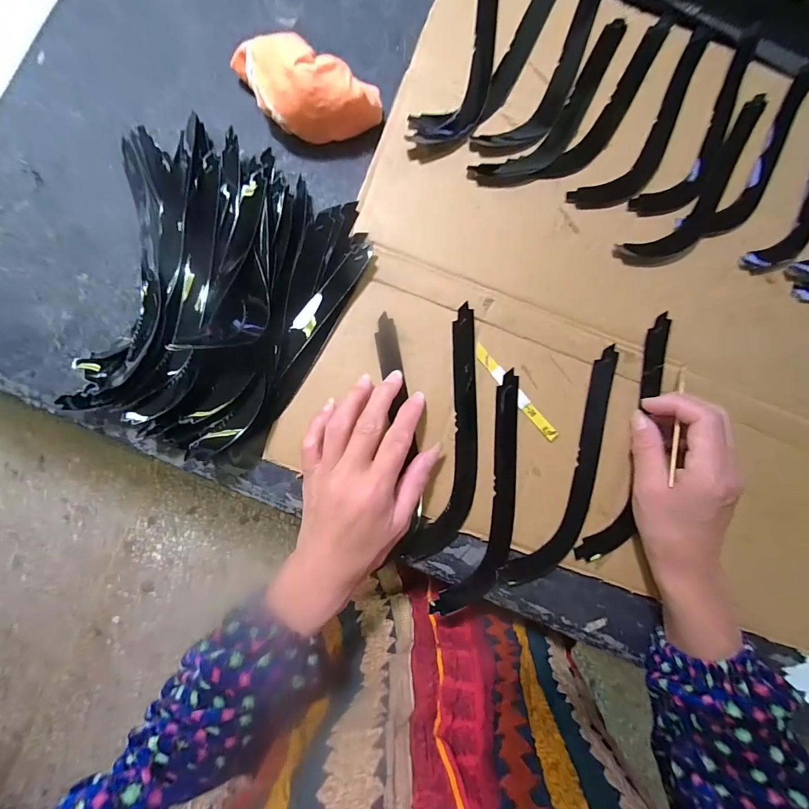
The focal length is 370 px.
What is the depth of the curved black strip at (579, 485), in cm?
30.2
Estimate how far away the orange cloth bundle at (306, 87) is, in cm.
28.8
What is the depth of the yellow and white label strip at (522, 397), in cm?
30.2
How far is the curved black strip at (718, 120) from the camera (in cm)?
32.3
